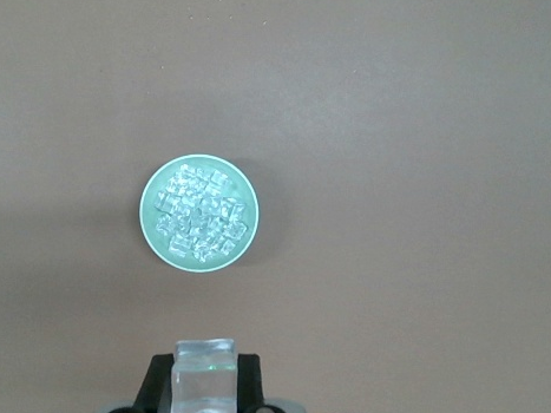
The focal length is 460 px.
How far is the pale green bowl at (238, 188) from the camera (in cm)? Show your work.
Real size ≈ 13.7 cm
Opposite edges: (139, 213), (258, 213)
Apparent size = 258 - 139 = 119 px
Distance from the camera = focal length * real size / apparent size = 460 * 13.7 / 119 = 53.0 cm
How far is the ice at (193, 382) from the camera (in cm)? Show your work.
Real size ≈ 2.0 cm
Opposite edges: (171, 382), (236, 382)
Apparent size = 236 - 171 = 65 px
Distance from the camera = focal length * real size / apparent size = 460 * 2.0 / 65 = 14.2 cm
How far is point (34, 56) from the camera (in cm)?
54.3
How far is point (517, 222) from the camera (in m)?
0.571
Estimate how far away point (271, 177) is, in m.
0.564
